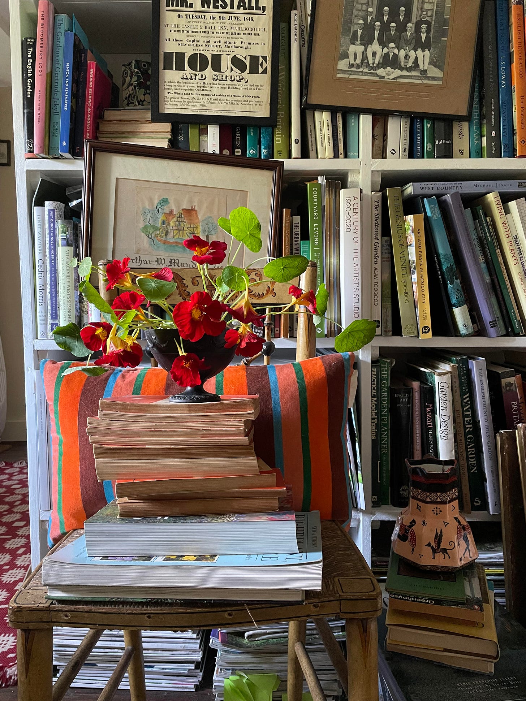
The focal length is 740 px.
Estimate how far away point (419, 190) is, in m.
1.382
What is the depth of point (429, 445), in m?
1.414
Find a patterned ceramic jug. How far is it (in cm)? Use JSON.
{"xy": [434, 519], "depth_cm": 119.7}
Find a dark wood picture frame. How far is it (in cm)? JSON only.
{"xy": [173, 156], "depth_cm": 133.9}
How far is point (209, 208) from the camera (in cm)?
136.3
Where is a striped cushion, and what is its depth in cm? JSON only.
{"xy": [276, 433], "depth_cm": 111.7}
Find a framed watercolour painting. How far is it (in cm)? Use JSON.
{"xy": [171, 202], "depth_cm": 135.5}
